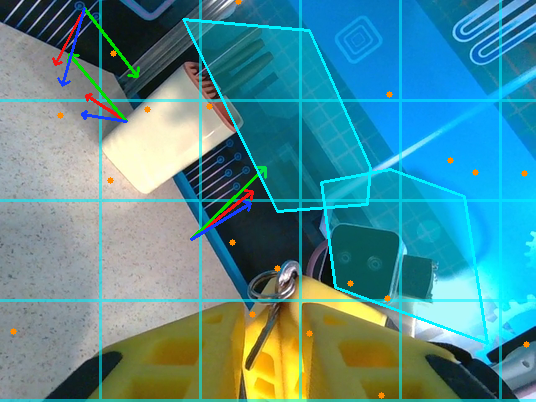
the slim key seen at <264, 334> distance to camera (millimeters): 100
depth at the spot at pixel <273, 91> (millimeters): 707
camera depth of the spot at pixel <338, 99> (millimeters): 667
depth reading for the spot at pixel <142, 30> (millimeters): 698
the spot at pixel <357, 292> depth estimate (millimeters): 183
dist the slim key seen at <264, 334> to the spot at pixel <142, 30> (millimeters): 773
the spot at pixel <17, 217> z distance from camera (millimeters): 349
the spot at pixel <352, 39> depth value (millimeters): 655
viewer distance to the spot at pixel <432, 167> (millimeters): 622
